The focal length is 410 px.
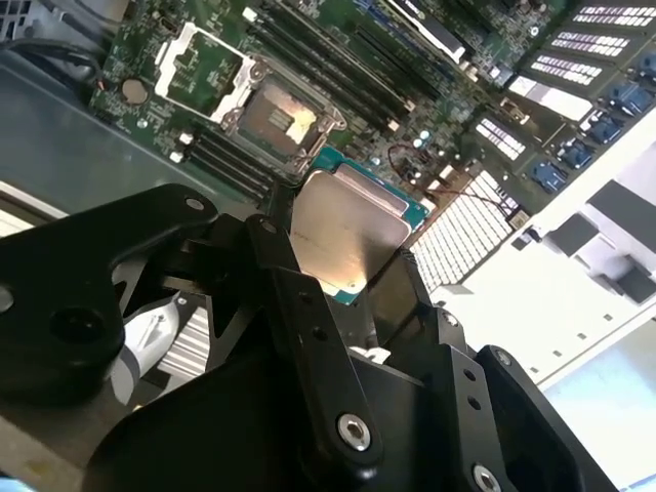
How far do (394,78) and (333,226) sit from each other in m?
0.25

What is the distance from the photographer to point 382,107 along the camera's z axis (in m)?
0.35

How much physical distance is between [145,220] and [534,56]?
13.97 inches

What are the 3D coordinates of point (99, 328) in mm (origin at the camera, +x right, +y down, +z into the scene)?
(-35, 13, 63)

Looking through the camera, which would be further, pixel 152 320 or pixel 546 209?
pixel 152 320

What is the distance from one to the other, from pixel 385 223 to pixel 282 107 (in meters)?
0.25

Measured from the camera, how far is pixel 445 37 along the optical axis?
0.872ft

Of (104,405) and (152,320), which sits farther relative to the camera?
(152,320)

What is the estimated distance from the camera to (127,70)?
0.34 m

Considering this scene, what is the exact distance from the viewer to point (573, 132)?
25.8 cm

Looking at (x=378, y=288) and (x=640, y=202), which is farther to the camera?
(x=640, y=202)

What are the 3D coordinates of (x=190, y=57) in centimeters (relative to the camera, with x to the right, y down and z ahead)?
(-11.4, -15.6, 33.4)

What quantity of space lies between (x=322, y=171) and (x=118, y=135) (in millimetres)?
307

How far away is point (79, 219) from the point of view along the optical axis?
0.262 feet

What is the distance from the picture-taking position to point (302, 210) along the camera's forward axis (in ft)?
0.45

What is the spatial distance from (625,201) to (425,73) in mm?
225

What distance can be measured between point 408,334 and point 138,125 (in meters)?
0.33

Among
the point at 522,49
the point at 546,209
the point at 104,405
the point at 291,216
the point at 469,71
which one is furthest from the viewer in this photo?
the point at 522,49

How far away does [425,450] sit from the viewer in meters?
0.07

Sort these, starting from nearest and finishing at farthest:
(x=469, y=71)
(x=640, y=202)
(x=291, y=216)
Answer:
1. (x=291, y=216)
2. (x=469, y=71)
3. (x=640, y=202)

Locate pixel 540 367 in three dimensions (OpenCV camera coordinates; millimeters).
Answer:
(303, 173, 571)

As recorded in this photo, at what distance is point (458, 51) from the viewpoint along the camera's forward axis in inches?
10.84

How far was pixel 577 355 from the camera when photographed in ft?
1.83
